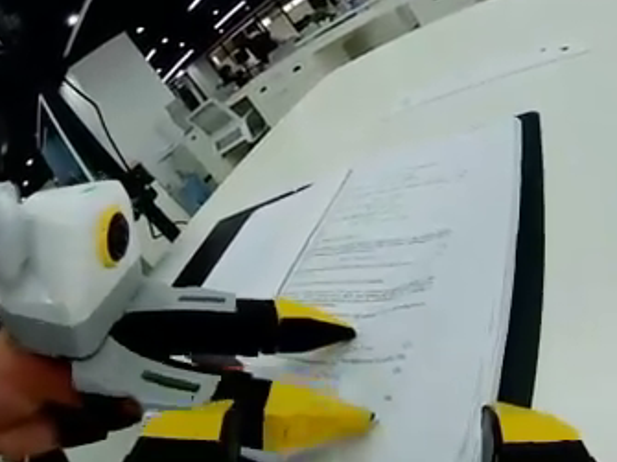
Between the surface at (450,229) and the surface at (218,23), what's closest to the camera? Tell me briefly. The surface at (450,229) sits closer.
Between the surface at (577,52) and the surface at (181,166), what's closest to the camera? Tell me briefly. The surface at (577,52) sits closer.
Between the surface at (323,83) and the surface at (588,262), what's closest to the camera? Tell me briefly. The surface at (588,262) sits closer.
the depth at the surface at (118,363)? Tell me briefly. Approximately 15.0 cm.
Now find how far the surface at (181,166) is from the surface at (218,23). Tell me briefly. My estimate is 242.1 cm.
